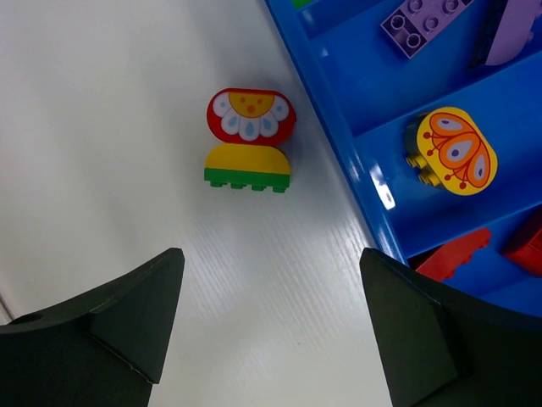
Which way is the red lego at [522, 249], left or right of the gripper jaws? Right!
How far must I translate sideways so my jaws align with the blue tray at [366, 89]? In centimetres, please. Roughly 7.1 cm to the right for the blue tray at [366, 89].
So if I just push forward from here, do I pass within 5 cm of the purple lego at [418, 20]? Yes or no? no
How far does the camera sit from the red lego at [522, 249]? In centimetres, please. Estimated at 24.0 cm.
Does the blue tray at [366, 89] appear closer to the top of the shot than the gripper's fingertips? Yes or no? Yes.
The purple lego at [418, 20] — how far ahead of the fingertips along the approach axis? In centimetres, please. Approx. 15.8 cm.
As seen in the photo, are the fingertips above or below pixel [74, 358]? The fingertips appear above pixel [74, 358] in the photo.
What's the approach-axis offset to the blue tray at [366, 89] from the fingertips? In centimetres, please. That'd be 14.7 cm.
